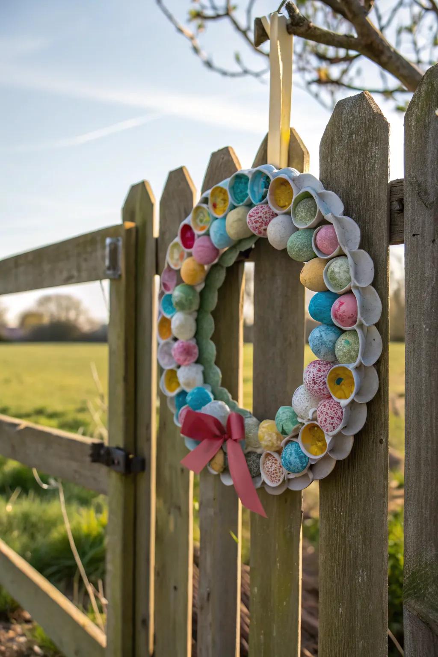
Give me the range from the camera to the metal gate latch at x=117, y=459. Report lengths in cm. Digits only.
129.7
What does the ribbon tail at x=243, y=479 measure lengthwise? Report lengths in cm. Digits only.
11.2
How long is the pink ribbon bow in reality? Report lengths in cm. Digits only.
18.2
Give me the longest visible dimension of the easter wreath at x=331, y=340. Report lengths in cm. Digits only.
44.6
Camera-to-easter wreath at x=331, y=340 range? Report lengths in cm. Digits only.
89.4
